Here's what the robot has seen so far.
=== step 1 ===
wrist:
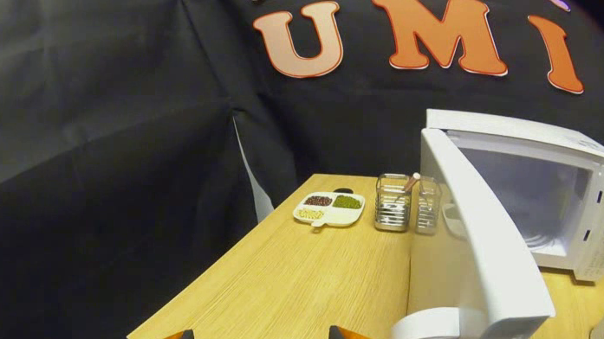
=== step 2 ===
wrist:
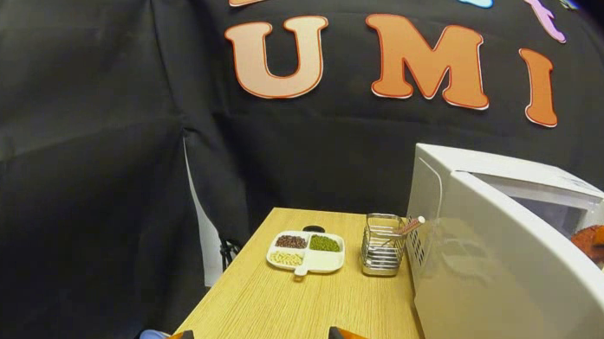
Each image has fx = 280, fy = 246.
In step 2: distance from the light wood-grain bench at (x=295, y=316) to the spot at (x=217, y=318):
12 cm
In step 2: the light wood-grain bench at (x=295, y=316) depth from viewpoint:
36 cm
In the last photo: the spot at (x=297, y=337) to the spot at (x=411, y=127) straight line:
69 cm
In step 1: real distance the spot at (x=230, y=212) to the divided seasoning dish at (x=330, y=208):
56 cm
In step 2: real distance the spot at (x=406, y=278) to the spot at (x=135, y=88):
86 cm
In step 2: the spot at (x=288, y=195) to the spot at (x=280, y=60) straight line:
49 cm
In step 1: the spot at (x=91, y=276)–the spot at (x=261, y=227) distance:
50 cm
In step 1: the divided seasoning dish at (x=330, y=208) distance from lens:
63 cm
